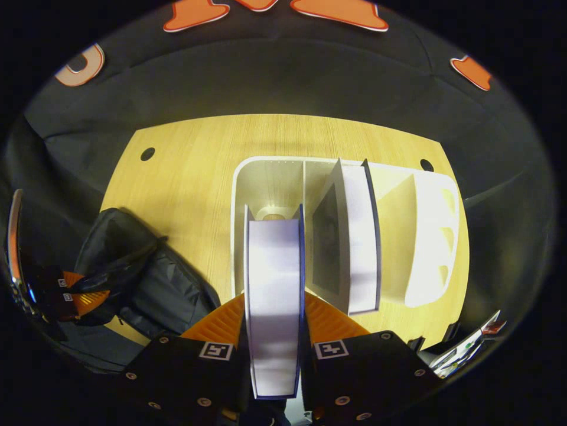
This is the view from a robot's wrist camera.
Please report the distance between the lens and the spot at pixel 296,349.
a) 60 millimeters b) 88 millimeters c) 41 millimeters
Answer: b) 88 millimeters
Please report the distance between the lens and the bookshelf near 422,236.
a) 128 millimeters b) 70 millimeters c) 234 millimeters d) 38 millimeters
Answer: c) 234 millimeters
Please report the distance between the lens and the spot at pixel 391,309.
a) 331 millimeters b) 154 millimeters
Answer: a) 331 millimeters
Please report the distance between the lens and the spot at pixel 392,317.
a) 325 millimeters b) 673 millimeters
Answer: a) 325 millimeters
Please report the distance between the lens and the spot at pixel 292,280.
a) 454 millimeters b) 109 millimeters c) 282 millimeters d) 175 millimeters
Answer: b) 109 millimeters
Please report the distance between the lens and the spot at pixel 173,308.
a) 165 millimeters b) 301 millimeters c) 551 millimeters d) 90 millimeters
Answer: b) 301 millimeters
